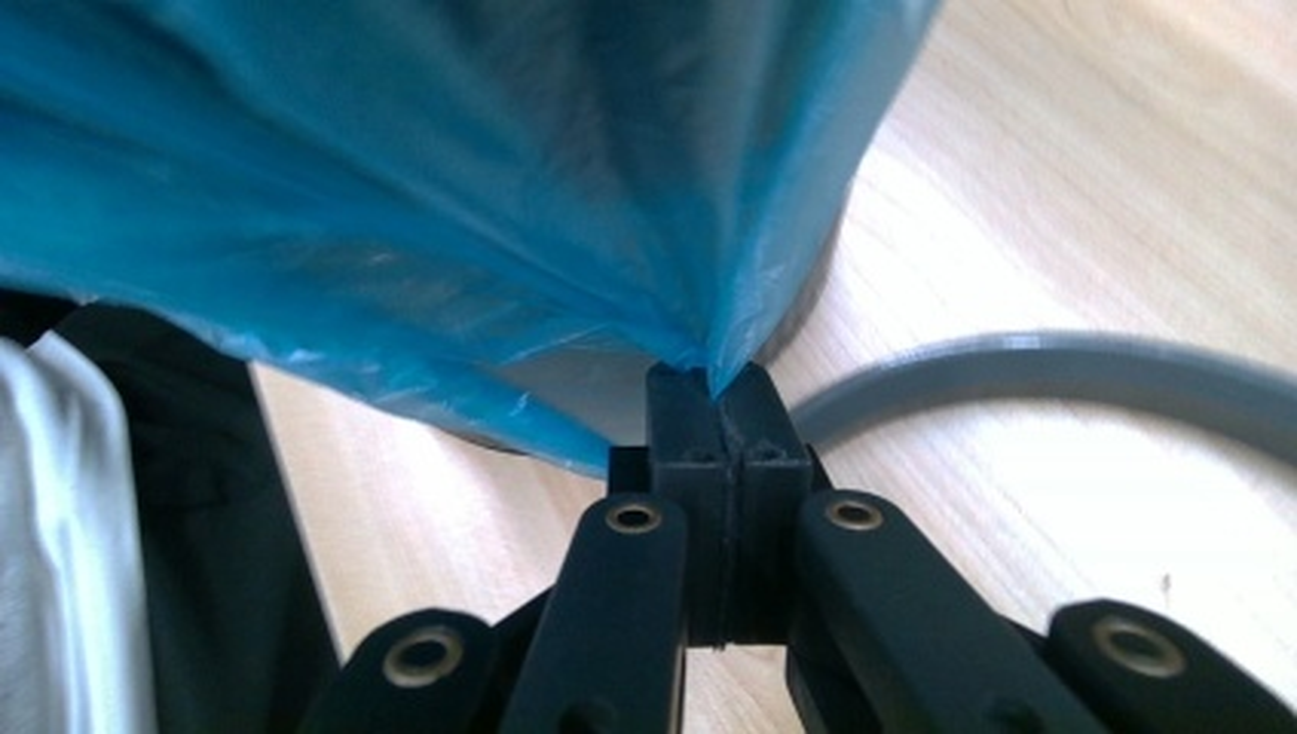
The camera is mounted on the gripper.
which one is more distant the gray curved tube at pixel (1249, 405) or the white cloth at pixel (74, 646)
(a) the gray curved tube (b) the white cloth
b

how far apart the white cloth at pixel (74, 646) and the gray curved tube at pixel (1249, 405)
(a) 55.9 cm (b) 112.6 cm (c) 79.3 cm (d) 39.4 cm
d

